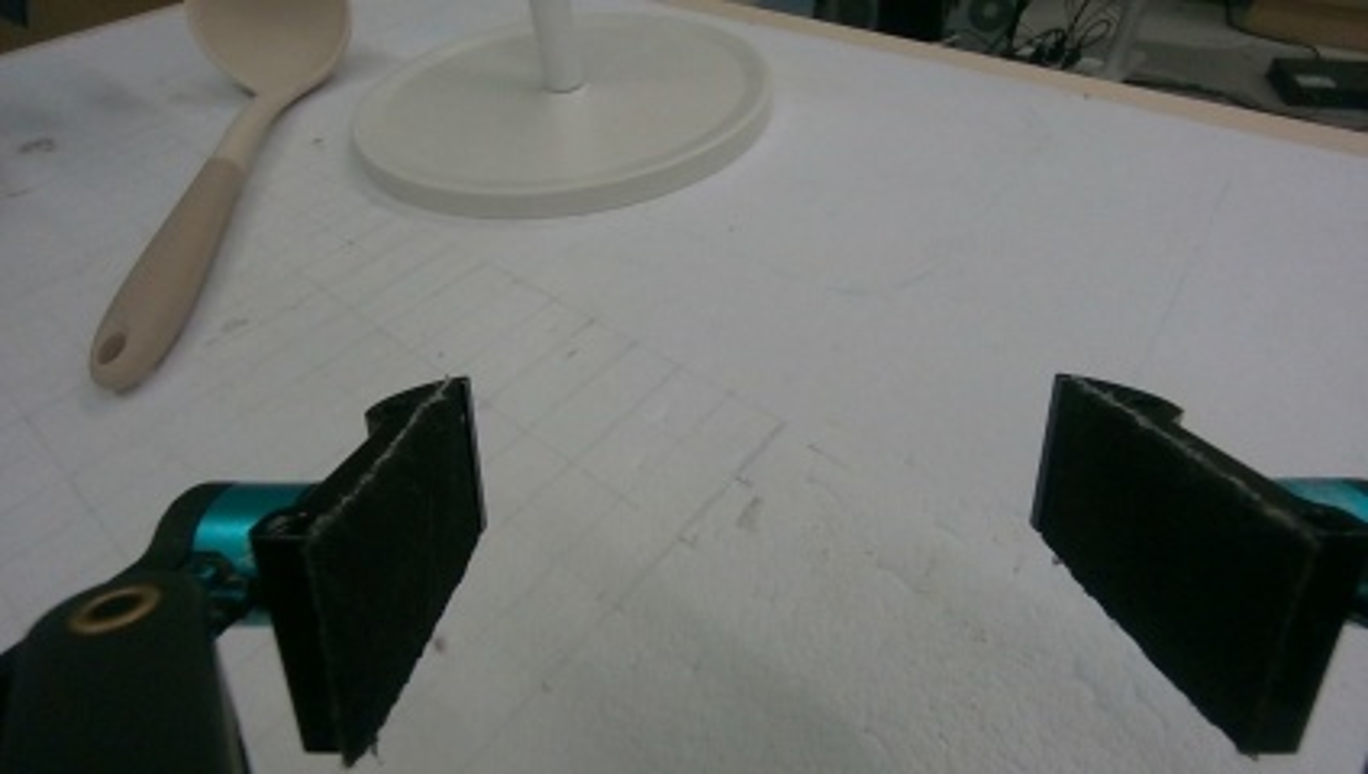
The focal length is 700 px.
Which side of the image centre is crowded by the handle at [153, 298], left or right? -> Left
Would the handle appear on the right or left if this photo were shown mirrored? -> Right
